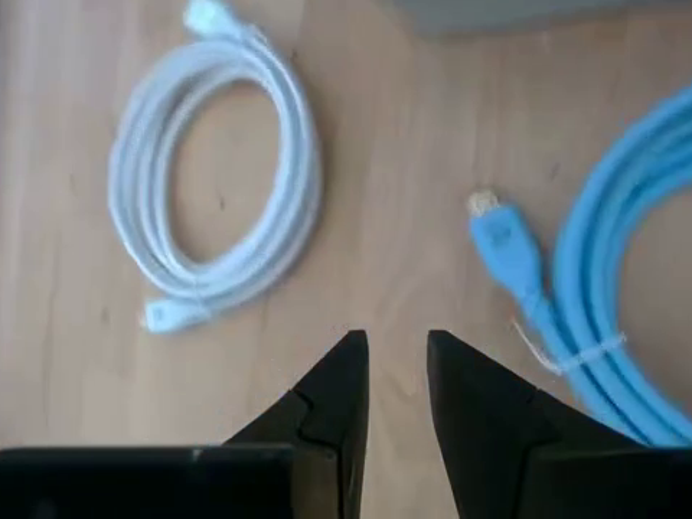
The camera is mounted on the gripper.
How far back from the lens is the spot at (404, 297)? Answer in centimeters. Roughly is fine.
Roughly 20cm from the viewpoint.

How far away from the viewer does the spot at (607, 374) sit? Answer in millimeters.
About 147mm from the camera.

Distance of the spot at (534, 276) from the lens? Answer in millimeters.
Roughly 167mm from the viewpoint.

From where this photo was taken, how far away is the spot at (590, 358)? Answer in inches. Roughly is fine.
Somewhere near 6in.

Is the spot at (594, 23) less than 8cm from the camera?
no

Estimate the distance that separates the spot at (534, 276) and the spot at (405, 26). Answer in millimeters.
Estimated: 120mm.

